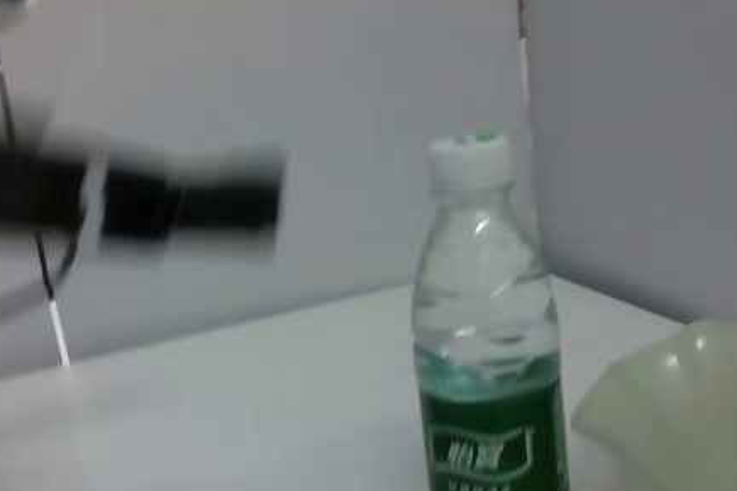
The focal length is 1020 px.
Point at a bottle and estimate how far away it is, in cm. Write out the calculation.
Position in the image: (495, 358)
Opposite edges: (414, 363), (560, 354)
Size in pixels = sqrt((560 - 414)^2 + (363 - 354)^2) = 146 px
Physical size: about 5.8 cm
Distance = focal length * physical size / size in pixels = 1020 * 5.8 / 146 = 40.5 cm
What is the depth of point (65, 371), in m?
0.750
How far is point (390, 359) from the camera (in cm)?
69.3
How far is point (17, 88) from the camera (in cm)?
71.9
